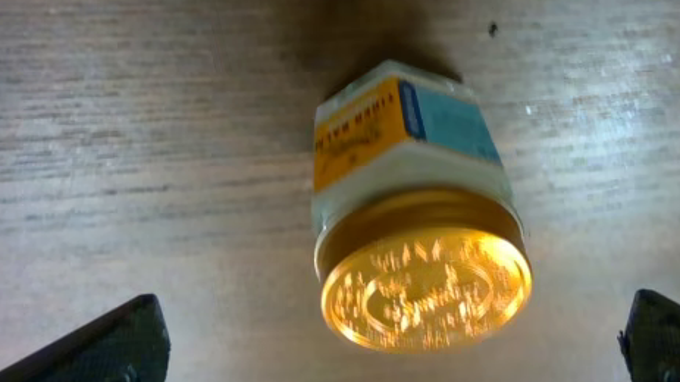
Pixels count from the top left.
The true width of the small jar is 37 millimeters.
